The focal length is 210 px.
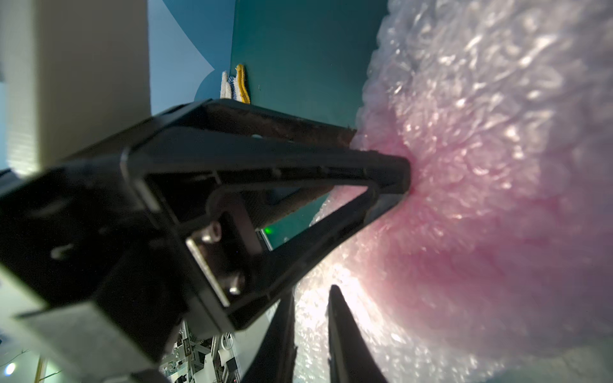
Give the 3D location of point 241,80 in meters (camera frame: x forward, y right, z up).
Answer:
(0.386, -0.115, 0.176)

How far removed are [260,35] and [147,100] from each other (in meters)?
0.299

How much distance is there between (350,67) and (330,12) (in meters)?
0.060

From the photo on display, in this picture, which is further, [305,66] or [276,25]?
[276,25]

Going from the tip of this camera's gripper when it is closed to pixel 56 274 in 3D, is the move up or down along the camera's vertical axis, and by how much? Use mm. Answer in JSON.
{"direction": "up", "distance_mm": 32}

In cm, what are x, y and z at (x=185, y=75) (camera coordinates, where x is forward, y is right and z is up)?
(46.2, -25.9, 22.1)

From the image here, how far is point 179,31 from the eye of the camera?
0.407m

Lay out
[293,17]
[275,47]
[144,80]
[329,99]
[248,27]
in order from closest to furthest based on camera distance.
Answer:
[144,80] < [329,99] < [293,17] < [275,47] < [248,27]

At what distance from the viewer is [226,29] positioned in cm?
42.4

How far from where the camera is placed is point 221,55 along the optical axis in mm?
453

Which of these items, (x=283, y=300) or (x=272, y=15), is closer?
(x=283, y=300)

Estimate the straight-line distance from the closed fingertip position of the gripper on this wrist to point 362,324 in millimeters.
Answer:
48

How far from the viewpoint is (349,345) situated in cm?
6.7

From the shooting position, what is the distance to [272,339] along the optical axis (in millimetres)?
70

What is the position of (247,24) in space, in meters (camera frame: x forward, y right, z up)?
(0.364, -0.099, 0.253)

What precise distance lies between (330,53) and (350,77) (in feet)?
0.120

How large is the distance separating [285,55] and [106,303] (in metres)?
0.292

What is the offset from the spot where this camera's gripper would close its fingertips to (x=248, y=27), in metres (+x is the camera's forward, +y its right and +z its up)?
(0.267, -0.097, 0.298)

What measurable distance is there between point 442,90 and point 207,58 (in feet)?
1.670

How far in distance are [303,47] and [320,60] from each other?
38 millimetres

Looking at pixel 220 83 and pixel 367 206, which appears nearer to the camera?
pixel 367 206

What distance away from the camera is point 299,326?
0.560 feet

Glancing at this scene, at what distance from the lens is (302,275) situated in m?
0.072

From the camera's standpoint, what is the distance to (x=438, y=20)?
0.216ft

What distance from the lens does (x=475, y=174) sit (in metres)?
0.066

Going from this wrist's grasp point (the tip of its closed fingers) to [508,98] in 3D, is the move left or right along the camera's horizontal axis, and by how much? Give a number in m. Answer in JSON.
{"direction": "right", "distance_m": 0.051}

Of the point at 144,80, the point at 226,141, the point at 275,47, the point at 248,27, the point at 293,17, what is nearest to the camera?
the point at 226,141
